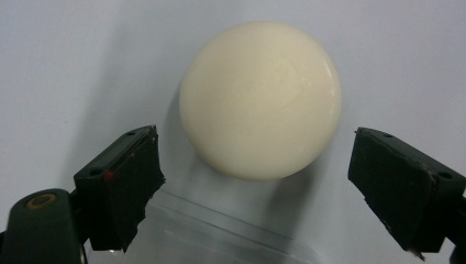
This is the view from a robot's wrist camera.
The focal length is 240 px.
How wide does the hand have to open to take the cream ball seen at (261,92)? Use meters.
0.062 m.

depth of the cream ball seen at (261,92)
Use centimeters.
9.0 cm.

